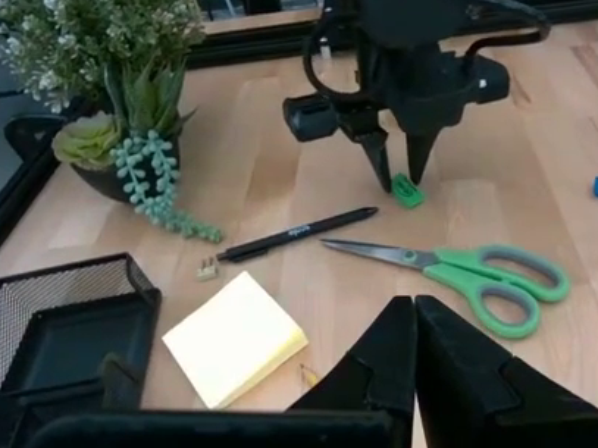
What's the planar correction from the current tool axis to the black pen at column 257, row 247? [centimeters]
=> Left by 10.2 cm, then down by 9.1 cm.
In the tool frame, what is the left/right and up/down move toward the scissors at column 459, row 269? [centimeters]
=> Right by 6.0 cm, then down by 9.0 cm.
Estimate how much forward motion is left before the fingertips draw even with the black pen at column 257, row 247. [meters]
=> 0.280 m.
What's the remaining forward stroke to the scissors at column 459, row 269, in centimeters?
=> 23.2 cm.
